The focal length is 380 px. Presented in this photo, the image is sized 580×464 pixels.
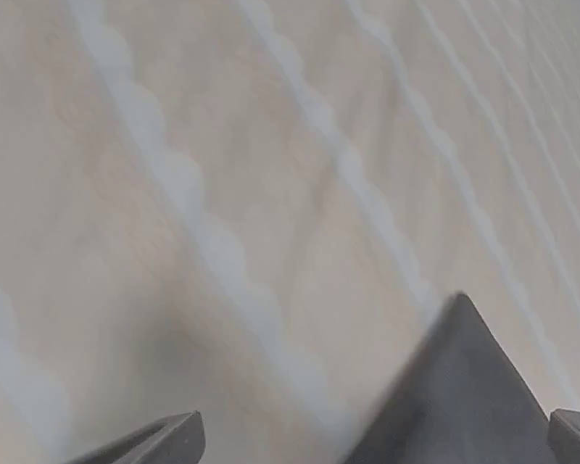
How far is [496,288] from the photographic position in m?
0.205

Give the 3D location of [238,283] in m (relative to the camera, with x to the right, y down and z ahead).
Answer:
(-0.019, 0.019, 0.137)

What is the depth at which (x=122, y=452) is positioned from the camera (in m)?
0.072

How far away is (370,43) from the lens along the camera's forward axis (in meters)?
0.205

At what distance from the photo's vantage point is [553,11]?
466 millimetres

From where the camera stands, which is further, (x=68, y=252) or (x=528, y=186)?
(x=528, y=186)

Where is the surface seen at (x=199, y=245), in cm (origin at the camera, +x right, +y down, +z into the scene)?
(-3.2, 0.5, 13.4)

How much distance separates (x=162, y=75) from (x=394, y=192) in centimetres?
11.9

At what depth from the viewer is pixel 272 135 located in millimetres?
160

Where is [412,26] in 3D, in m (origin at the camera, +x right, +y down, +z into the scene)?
(0.079, -0.144, 0.231)

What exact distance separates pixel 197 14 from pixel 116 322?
133mm

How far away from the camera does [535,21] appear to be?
0.386 m

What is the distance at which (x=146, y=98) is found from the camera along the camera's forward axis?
139 millimetres

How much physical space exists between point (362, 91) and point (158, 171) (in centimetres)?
11.5

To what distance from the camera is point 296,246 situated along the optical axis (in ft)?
0.499

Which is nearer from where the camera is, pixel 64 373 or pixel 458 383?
pixel 64 373

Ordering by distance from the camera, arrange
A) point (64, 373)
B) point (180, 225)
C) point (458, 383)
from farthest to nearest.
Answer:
point (458, 383) > point (180, 225) > point (64, 373)

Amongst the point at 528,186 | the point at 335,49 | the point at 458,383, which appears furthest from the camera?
the point at 528,186

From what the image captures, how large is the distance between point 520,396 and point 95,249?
219 mm

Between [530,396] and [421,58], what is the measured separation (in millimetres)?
228

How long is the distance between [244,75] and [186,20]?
3.6 centimetres

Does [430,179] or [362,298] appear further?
[430,179]

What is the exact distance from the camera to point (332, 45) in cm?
19.0
